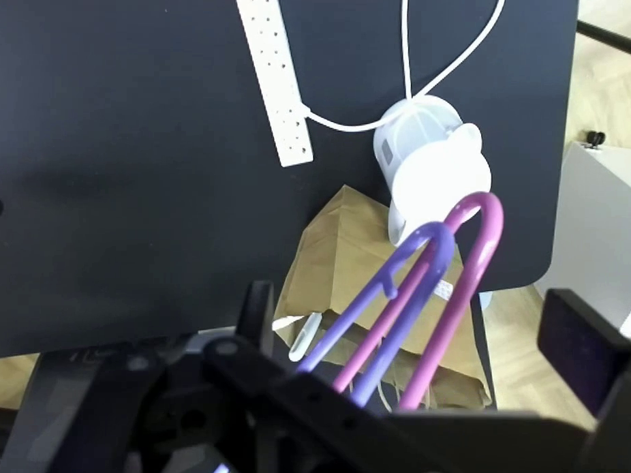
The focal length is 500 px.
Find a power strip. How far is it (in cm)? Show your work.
Position in the image: (292, 127)
Endpoints: (259, 84), (295, 75)
Size in the image = sqrt((295 - 259)**2 + (84 - 75)**2) = 37 px
Real size ~ 5.4 cm
Depth = focal length * real size / size in the image = 500 * 5.4 / 37 = 73.0 cm
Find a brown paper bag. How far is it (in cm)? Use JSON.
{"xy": [343, 249], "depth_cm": 68.4}
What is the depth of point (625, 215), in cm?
126.7
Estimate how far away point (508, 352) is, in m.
2.02
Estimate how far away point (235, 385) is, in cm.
10.2
